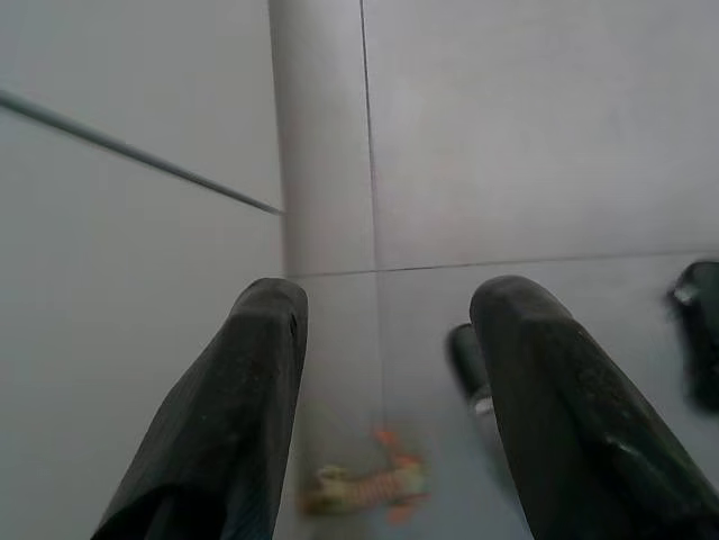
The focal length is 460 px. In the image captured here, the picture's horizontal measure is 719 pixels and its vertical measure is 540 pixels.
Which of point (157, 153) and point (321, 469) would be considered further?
point (321, 469)

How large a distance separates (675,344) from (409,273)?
0.361 metres

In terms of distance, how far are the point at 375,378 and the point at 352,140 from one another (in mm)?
344

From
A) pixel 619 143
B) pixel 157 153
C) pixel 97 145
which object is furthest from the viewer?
pixel 619 143

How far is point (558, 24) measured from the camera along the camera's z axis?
62.1cm

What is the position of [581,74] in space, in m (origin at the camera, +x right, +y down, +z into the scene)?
(0.297, -0.265, 0.618)

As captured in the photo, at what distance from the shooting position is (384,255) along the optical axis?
663 mm

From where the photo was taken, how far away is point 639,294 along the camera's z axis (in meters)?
0.611

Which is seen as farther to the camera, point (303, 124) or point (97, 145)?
point (303, 124)

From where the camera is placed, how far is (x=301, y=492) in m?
0.665

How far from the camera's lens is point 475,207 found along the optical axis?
0.642 m

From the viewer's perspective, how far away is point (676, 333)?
1.973 ft

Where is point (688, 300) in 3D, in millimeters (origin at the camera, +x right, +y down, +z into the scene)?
(424, 38, 594)

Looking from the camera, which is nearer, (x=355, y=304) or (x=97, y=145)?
(x=97, y=145)

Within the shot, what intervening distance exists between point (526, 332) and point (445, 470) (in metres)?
0.625

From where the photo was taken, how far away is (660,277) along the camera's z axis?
0.606 meters

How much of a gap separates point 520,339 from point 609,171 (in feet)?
2.081

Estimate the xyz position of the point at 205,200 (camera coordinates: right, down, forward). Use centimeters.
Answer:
(-14.2, -6.4, 41.9)

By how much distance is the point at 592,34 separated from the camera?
2.017 feet

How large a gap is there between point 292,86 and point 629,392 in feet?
2.266

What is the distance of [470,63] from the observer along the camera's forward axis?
0.640m

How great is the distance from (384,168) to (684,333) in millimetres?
456

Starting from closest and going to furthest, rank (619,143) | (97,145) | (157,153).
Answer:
(97,145) → (157,153) → (619,143)
